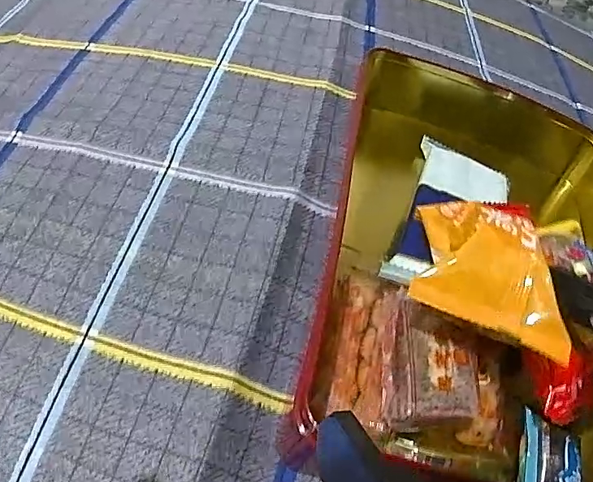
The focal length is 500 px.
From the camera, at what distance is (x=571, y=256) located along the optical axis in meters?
0.202

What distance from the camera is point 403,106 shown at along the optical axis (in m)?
0.321

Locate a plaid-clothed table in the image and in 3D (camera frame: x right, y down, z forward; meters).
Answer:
(75, 187), at (-0.119, -0.031, 0.253)

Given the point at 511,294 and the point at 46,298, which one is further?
the point at 46,298

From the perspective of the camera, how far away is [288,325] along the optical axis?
8.90 inches

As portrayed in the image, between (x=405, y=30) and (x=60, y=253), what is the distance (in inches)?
13.73

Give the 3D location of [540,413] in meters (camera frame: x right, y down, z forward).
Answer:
(0.114, 0.071, 0.196)

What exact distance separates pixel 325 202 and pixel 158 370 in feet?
0.419

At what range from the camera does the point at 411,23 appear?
42.7 centimetres

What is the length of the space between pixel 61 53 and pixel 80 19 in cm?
5.3

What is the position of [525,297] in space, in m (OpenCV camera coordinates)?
(0.085, 0.018, 0.168)

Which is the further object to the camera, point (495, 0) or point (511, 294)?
point (495, 0)

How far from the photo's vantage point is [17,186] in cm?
24.8

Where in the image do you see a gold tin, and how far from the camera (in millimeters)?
[392, 114], 325 millimeters

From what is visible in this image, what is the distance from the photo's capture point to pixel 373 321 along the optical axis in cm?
21.1

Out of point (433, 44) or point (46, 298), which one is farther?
point (433, 44)

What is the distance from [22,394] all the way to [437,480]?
173 millimetres

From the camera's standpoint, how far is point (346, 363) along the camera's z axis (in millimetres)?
198

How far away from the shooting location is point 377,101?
0.320 metres
